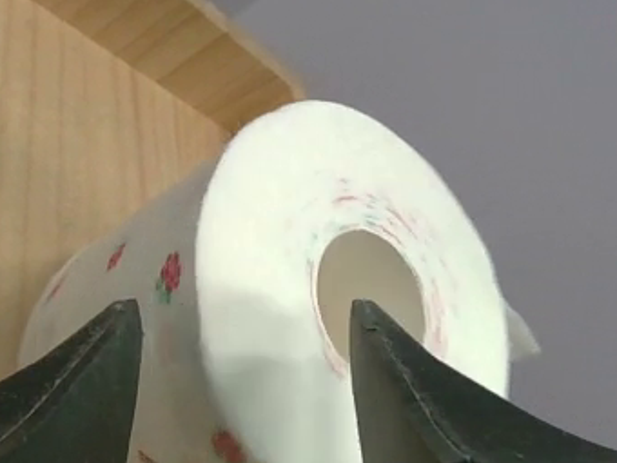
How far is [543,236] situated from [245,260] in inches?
12.46

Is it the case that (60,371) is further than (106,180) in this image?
No

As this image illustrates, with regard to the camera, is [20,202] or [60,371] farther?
[20,202]

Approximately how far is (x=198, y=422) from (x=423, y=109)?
1.274 ft

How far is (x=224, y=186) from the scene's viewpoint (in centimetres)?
15.4

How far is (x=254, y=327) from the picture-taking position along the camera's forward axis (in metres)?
0.145

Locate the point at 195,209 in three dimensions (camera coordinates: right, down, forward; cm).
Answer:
(-2.4, -0.5, 15.2)

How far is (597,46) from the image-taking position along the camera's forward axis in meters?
0.434

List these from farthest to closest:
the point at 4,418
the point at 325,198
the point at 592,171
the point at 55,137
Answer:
the point at 592,171 → the point at 55,137 → the point at 325,198 → the point at 4,418

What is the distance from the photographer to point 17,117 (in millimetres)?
286

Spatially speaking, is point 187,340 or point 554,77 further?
point 554,77

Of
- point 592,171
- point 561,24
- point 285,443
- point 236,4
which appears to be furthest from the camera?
point 236,4

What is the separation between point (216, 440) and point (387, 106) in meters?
0.404

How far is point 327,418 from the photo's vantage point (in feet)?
0.484

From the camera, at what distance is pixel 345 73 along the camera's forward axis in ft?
1.774

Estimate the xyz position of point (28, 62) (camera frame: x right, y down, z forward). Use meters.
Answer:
(-0.124, -0.075, 0.307)

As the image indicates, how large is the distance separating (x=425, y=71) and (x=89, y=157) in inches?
10.65

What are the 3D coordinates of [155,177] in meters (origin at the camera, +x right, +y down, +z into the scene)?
(-0.076, -0.027, 0.347)

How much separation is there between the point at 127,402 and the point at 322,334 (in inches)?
1.77

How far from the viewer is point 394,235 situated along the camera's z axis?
18.1cm

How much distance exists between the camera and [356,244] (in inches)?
6.90

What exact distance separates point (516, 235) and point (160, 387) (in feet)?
1.085

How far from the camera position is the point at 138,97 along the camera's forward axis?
36.8 cm
